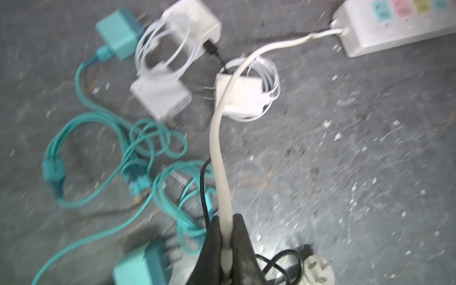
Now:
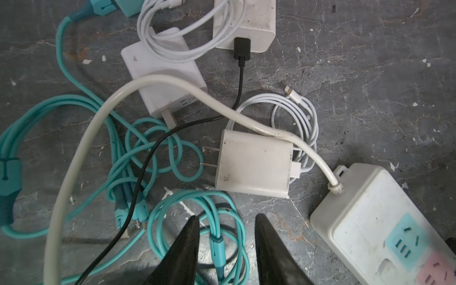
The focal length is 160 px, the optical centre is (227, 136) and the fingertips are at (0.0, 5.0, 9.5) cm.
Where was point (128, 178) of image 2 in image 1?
[135, 160]
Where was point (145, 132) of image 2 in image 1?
[144, 128]
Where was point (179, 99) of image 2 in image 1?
[174, 106]
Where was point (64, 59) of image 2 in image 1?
[81, 92]
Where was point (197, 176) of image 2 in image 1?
[184, 152]
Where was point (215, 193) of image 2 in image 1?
[198, 162]
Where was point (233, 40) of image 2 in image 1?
[202, 48]
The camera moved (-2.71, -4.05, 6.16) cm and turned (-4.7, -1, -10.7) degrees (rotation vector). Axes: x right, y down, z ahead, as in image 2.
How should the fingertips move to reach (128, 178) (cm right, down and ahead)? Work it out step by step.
Match in image 1: (135, 160)
Lens distortion: small
With the camera's turn undone = (135, 160) rotated by (4.7, 1, 10.7) degrees = (137, 130)
Parallax in y = 130 - 178 = -48 px
Pixels from centre = 130 - 136 = -6 px
Depth = (focal length × move down - pixels from centre × move ahead) / parallax = (160 × (-4.05) - (-6) × 6.16) / (-48) = (-648 - (-36.96)) / (-48) = -611.04 / (-48) = 12.7 cm
Right of the camera = (x - centre x) × depth / focal length = (128 - 227) × 12.7 / 160 = -7.9 cm
Down from the camera = (y - centre y) × depth / focal length = (178 - 136) × 12.7 / 160 = 3.3 cm
From the fingertips = (right, down, depth) - fingertips = (-7.9, 3.3, 12.7) - (0.0, 5.0, 9.5) = (-7.9, -1.7, 3.2) cm
Is that point where the fingertips would close? no
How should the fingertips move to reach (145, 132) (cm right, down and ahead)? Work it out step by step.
Match in image 1: (144, 128)
Lens distortion: small
With the camera's turn undone = (144, 128) rotated by (4.7, 1, 10.7) degrees = (151, 100)
Parallax in y = 100 - 132 = -32 px
Pixels from centre = 100 - 136 = -36 px
Depth = (focal length × move down - pixels from centre × move ahead) / parallax = (160 × (-4.05) - (-36) × 6.16) / (-32) = (-648 - (-221.76)) / (-32) = -426.24 / (-32) = 13.3 cm
Right of the camera = (x - centre x) × depth / focal length = (145 - 227) × 13.3 / 160 = -6.8 cm
Down from the camera = (y - centre y) × depth / focal length = (132 - 136) × 13.3 / 160 = -0.3 cm
From the fingertips = (right, down, depth) - fingertips = (-6.8, -0.3, 13.3) - (0.0, 5.0, 9.5) = (-6.8, -5.3, 3.8) cm
Is that point where the fingertips would close? no
